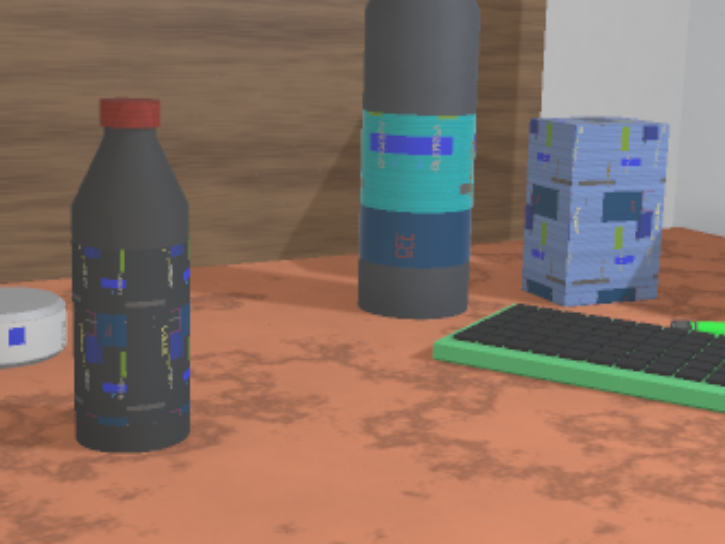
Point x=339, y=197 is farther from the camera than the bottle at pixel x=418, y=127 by 59.5 centimetres.
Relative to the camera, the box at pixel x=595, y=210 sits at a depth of 92.8 centimetres.
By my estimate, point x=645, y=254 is 95.7 centimetres from the camera.
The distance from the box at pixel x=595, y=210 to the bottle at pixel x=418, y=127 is 17.3 centimetres.
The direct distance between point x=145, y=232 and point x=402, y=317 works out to 33.9 centimetres.
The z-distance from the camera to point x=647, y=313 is 92.2 centimetres.
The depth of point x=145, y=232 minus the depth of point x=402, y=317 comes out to -30.4 centimetres.
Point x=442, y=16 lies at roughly 84.0 centimetres from the camera.
